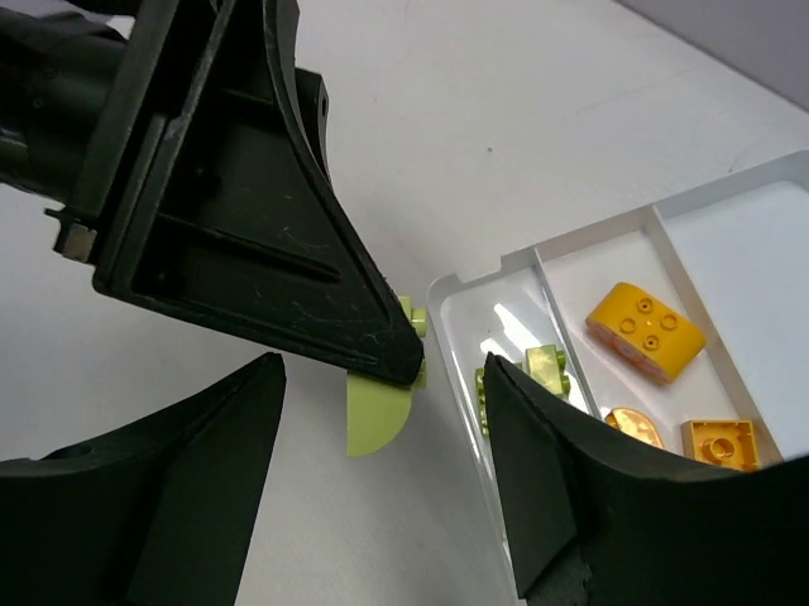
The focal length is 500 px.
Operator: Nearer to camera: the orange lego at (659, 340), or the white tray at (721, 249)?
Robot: Pretty sure it's the orange lego.
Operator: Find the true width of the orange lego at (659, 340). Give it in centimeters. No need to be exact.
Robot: That'd be about 4 cm.
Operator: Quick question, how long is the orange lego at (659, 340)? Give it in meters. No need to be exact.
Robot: Roughly 0.06 m.
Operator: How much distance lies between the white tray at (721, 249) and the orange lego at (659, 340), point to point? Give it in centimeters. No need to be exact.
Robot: approx 10 cm
